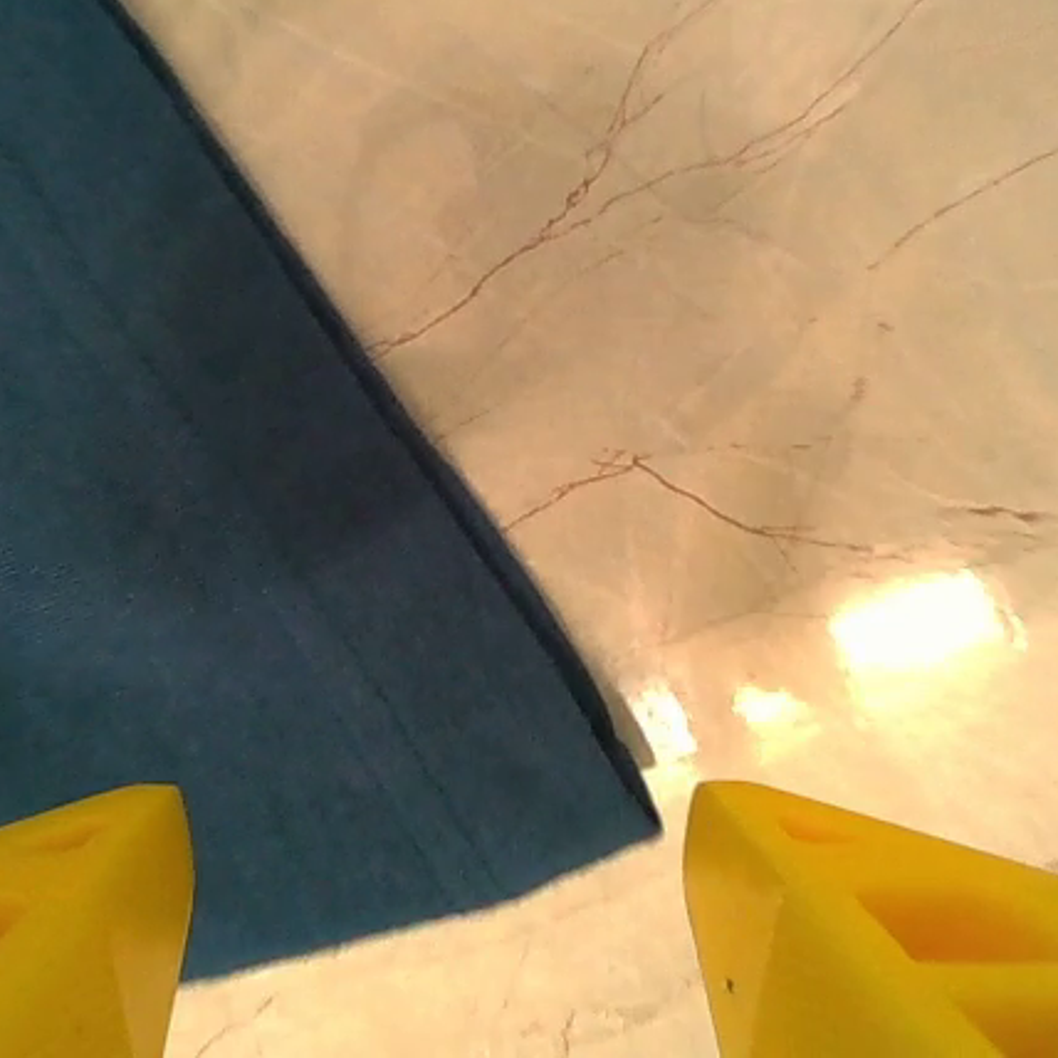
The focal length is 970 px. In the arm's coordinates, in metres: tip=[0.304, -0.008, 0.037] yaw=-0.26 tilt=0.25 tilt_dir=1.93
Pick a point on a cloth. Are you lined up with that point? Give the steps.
Cloth: at (592, 774)
Where the gripper would land: (463, 707)
Gap right in the image ≈ 0.015 m
Gap up in the image ≈ -0.009 m
Image right, in the arm's axes = (cos(yaw), sin(yaw)) = (cos(-0.26), sin(-0.26)) = (0.966, -0.257)
Image up, in the arm's axes = (-sin(yaw), cos(yaw)) = (0.257, 0.966)
Move = gap right × image right + gap up × image up = 0.015 × (0.966, -0.257) + (-0.009) × (0.257, 0.966) = (0.012, -0.013) m
Target = tip + move = (0.304, -0.008) + (0.012, -0.013) = (0.316, -0.021) m
Length of the move = √(0.012² + (-0.013)²) = 0.018 m
Lined up (within 0.02 m)? 0.018 < 0.02, so yes
